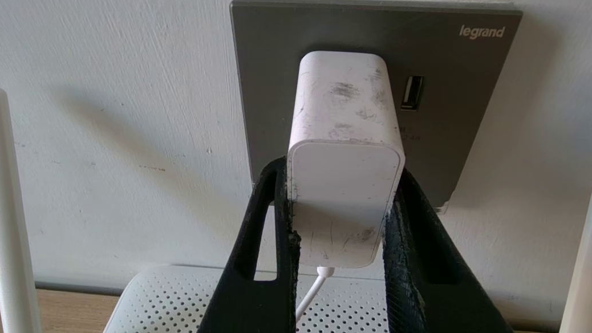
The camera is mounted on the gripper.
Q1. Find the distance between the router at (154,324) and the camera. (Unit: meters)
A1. 0.186 meters or so.

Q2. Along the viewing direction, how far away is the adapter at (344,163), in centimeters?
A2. Close to 9.7 centimeters.

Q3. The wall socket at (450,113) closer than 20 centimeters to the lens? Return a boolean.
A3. True

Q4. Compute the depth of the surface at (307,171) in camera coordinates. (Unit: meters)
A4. The camera is 0.100 meters from the surface at (307,171).

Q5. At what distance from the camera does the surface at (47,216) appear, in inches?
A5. That's 8.1 inches.

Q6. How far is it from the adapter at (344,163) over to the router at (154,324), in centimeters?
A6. About 14.6 centimeters apart.

